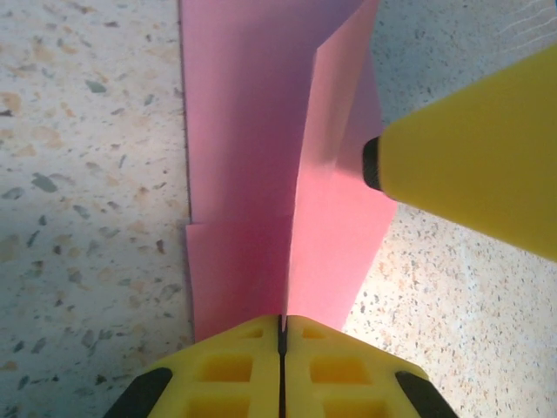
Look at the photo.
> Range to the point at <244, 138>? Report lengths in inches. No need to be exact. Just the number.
4
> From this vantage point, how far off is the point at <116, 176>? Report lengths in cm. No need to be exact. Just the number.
8
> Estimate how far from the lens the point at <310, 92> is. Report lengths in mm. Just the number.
126
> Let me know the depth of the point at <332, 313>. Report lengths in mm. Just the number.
126
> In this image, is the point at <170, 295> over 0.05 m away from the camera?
yes
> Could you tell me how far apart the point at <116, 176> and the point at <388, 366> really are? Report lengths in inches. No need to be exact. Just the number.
3
